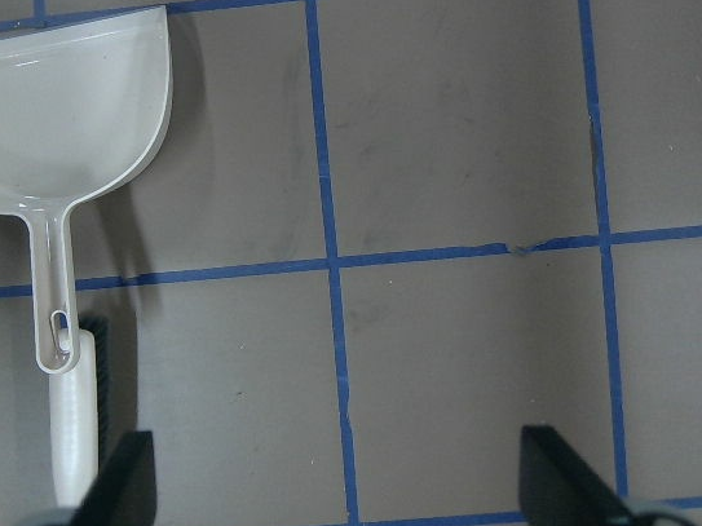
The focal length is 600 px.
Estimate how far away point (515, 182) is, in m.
0.526
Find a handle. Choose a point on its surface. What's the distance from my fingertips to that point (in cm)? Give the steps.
Where the fingertips would meet: at (335, 444), depth ≈ 16.0 cm
Handle: at (51, 255), depth ≈ 47.0 cm
Forward = object depth - fingertip depth = 47.0 - 16.0 = 31.0 cm
Right of the fingertips ≈ -19.9 cm
Down from the fingertips ≈ -3.7 cm
Distance = sqrt(forward^2 + right^2 + down^2) = sqrt(31.0^2 + (-19.9)^2 + (-3.7)^2) = 37.0 cm
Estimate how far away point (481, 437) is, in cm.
53.2
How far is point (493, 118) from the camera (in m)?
0.525
